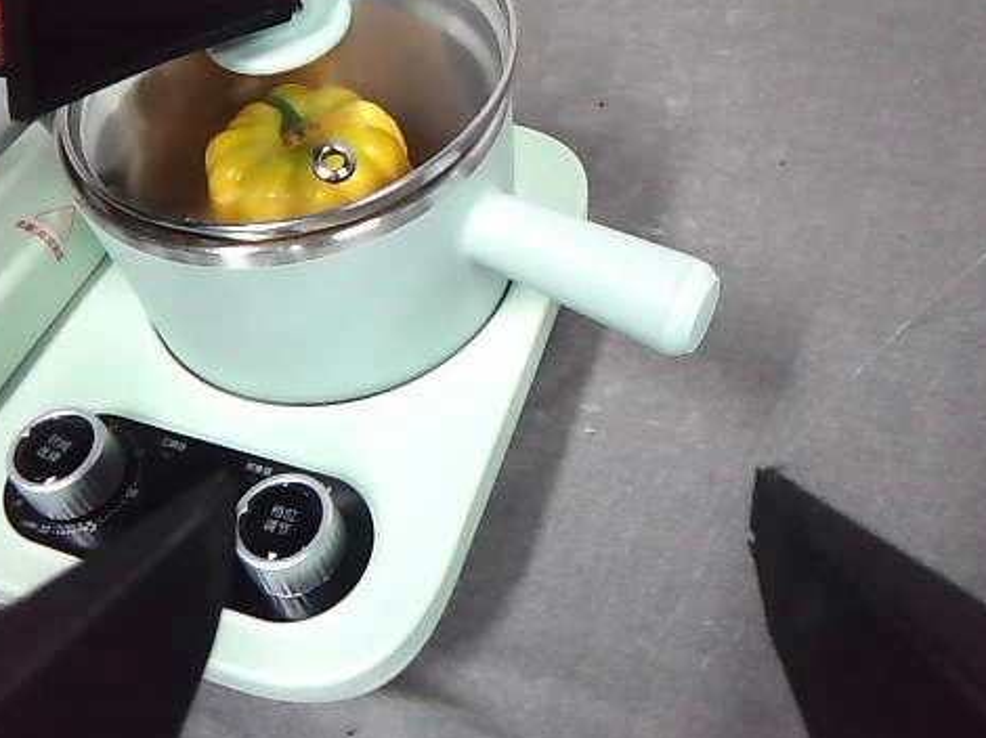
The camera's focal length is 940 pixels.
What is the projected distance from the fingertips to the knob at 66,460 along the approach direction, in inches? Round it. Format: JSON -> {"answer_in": 7}
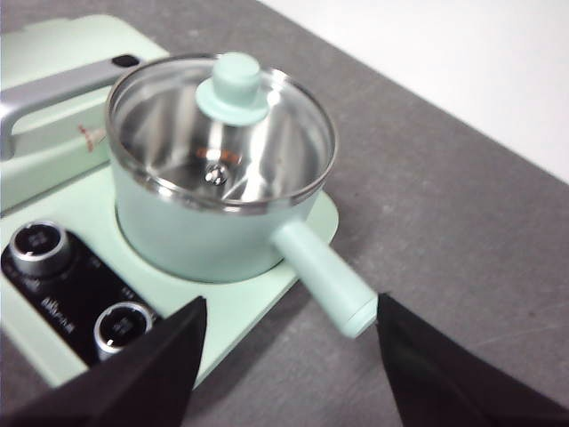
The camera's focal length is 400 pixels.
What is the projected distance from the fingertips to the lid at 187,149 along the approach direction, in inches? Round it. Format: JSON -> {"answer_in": 8}
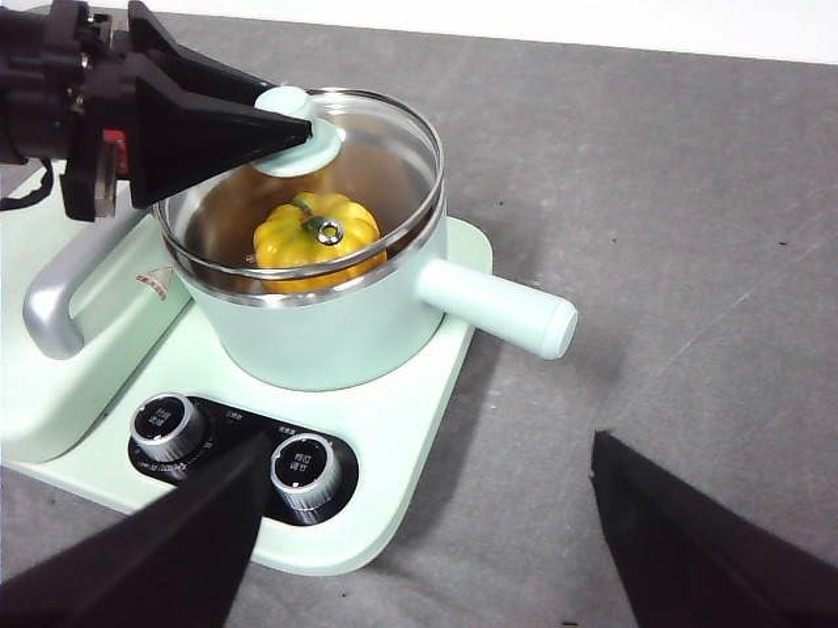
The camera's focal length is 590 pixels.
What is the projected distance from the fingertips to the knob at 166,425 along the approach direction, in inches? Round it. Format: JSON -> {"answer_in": 7}
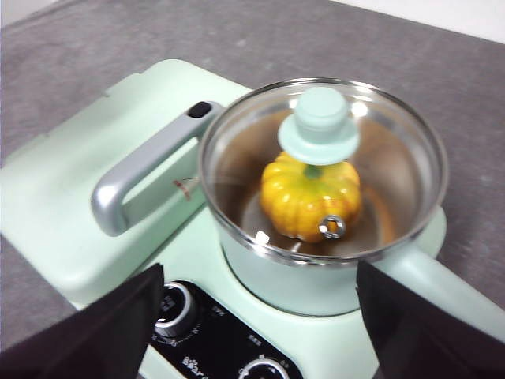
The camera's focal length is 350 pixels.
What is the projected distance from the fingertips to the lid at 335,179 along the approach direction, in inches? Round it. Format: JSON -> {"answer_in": 6}
